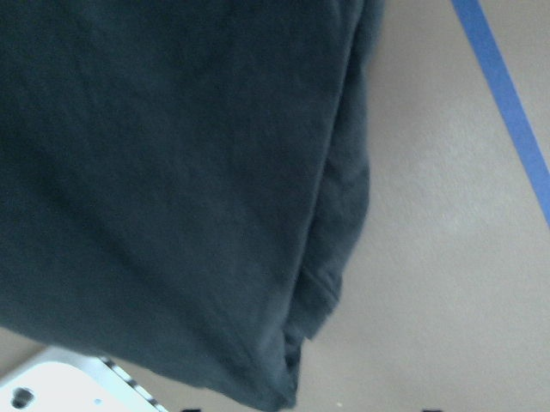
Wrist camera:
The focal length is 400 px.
(1) Compared to pixel (x=129, y=87), how much farther from the lens is pixel (x=375, y=375)? Use a full sentence.
Solution: The depth of pixel (x=375, y=375) exceeds that of pixel (x=129, y=87) by 8.0 cm.
(2) Camera distance of pixel (x=469, y=79)? Use a full sentence.
Solution: The image puts pixel (x=469, y=79) at a depth of 18.5 cm.
(3) camera distance: pixel (x=418, y=288) less than pixel (x=318, y=396)?
Solution: Yes
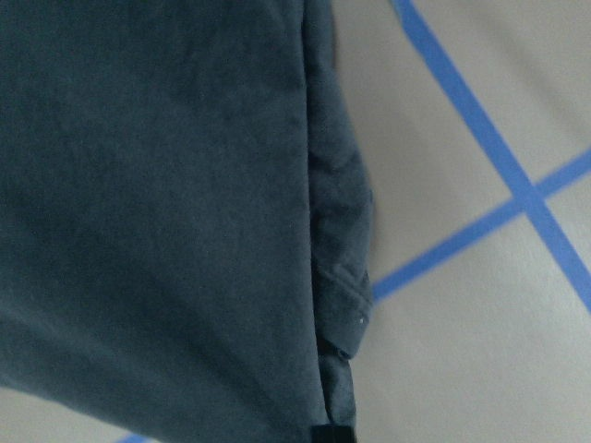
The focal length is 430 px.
(4) Camera distance of pixel (x=512, y=239)? Use a full sentence.
Solution: The image puts pixel (x=512, y=239) at a depth of 21.0 cm.
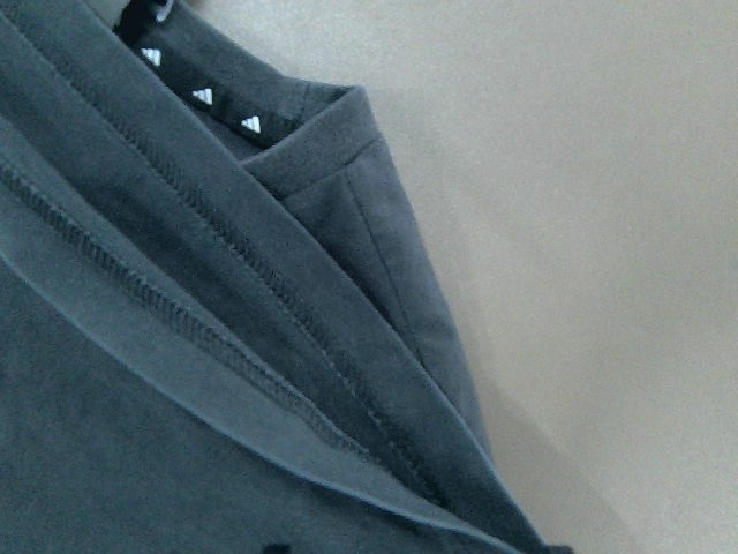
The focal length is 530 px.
(5) Camera distance of pixel (x=328, y=339)? Use a full sentence.
Solution: The image puts pixel (x=328, y=339) at a depth of 15.6 cm.
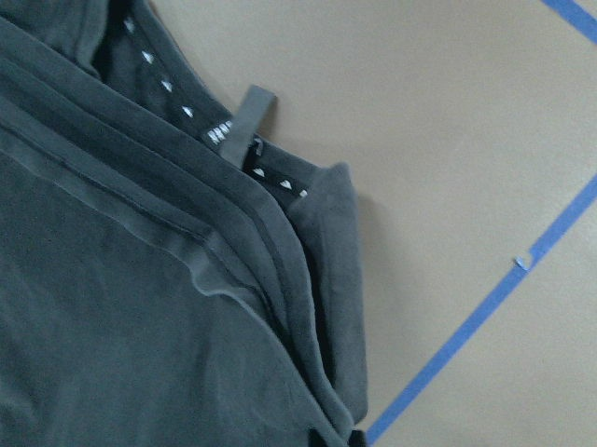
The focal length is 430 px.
(6) Camera distance of pixel (x=426, y=141)? Use a full sentence.
Solution: The image puts pixel (x=426, y=141) at a depth of 26.2 cm.
